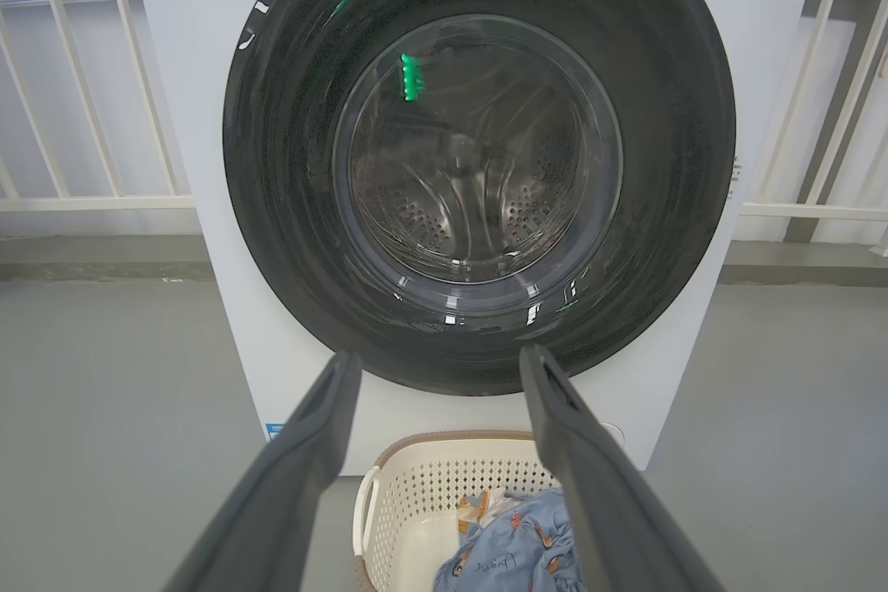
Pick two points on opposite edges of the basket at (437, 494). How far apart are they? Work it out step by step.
Real size ≈ 25.1 cm
Edges: (355, 564), (513, 430)
Size in pixels = √((513 - 355)² + (564 - 430)²) = 207 px
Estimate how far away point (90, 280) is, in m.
1.254
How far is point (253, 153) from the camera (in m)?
0.375
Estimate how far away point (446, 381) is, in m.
0.489
